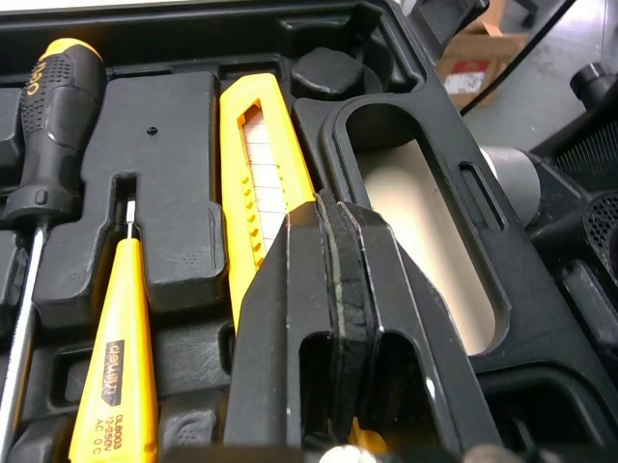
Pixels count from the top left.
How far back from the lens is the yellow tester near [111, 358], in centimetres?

Around 9.3 centimetres.

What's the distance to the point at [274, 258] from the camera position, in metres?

0.069 metres from the camera.

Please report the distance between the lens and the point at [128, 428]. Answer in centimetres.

Close to 8.3 centimetres.

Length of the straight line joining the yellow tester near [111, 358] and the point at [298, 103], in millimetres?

102 millimetres or so.

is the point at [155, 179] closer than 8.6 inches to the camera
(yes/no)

Yes

